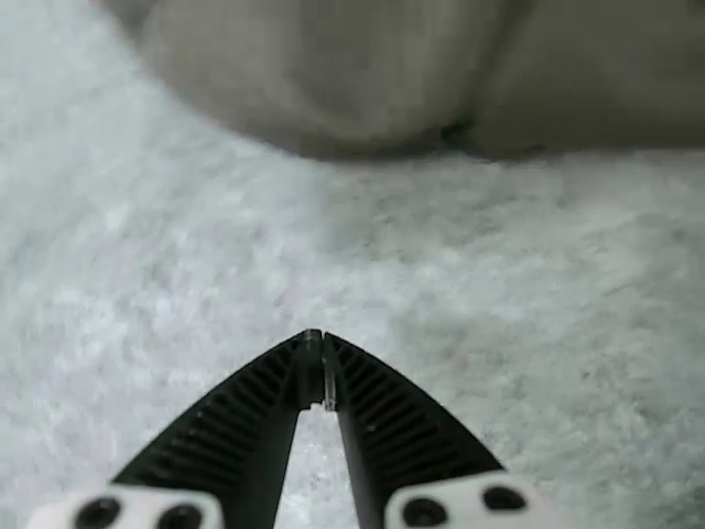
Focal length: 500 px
Q1. Please determine whether point [153, 471] is closer to the camera than the olive shirt at [364, 77].
A1. yes

Q2. Please determine whether point [506, 99] is closer to the camera than point [462, 360].
A2. yes

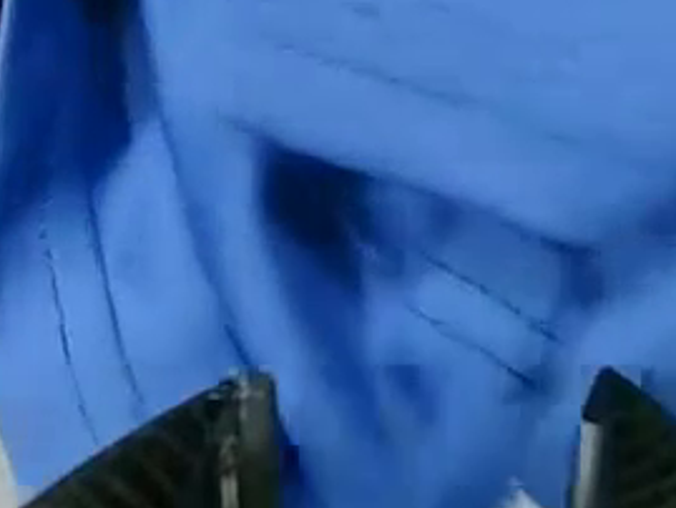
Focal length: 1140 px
Q3. Please determine whether point [433, 285] is closer to the camera than point [121, 501].
A3. no

